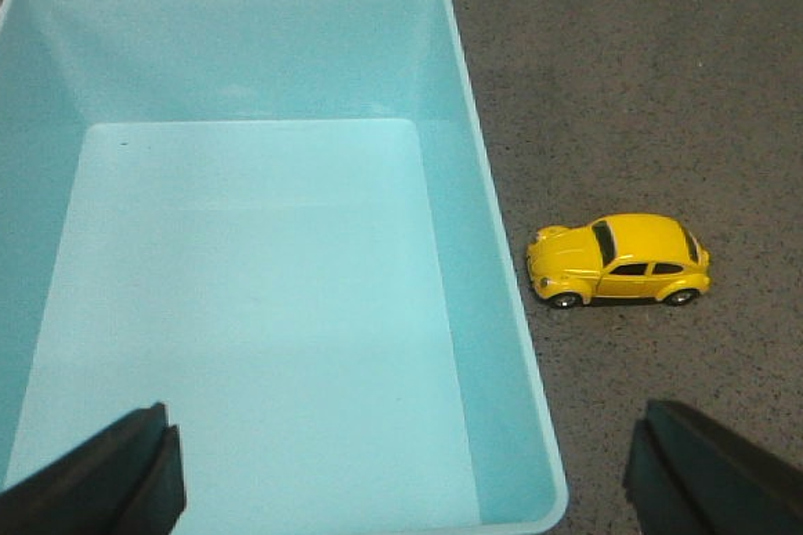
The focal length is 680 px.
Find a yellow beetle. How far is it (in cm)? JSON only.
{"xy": [636, 255], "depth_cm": 36.8}
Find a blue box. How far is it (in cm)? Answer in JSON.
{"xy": [231, 216], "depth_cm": 41.0}
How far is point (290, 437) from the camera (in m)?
0.334
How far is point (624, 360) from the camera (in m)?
0.374
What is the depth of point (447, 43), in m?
0.368
